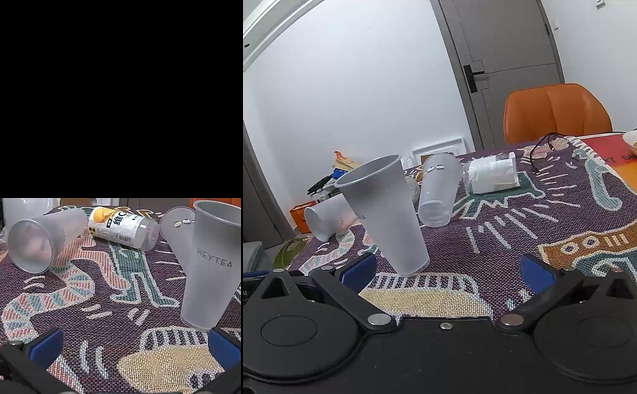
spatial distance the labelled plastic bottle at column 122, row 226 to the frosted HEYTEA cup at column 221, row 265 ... 0.233 metres.
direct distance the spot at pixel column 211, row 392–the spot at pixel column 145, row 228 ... 0.369 metres.
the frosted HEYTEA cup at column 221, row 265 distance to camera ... 0.217 metres.
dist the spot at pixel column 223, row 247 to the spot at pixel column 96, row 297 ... 0.179 metres.
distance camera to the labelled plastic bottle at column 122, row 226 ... 0.406 metres.
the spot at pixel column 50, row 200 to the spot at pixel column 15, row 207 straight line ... 0.387 metres.
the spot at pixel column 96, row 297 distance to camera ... 0.317 metres.
